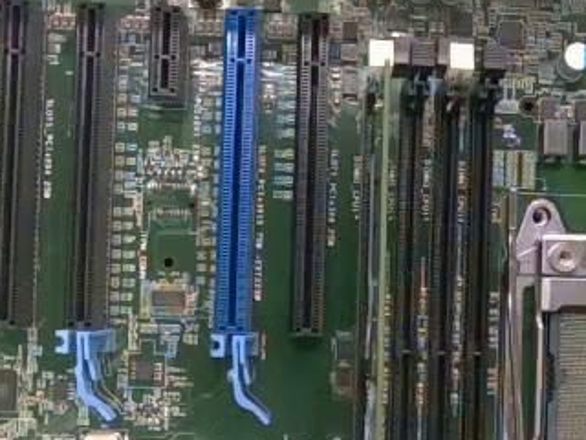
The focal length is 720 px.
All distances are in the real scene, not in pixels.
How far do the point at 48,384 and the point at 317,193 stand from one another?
0.307ft

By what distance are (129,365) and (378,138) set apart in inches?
3.79

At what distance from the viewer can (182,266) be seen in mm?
210

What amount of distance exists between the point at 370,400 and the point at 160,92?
10.4 centimetres

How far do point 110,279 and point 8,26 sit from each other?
7.5 centimetres

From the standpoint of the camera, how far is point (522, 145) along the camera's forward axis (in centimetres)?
21.0

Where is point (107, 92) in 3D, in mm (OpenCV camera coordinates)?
(-52, -36, 218)

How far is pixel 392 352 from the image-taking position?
0.664 feet

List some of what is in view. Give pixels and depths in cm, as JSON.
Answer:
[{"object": "ram", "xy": [381, 319], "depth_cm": 20.2}]

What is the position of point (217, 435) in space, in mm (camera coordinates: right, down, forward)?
(-22, 61, 203)

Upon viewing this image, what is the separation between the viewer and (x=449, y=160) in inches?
8.22

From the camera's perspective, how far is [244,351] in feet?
0.637

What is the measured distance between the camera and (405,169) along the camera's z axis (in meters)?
0.209

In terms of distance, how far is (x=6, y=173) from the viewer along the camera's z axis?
0.213m

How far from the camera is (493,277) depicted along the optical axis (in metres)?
0.204
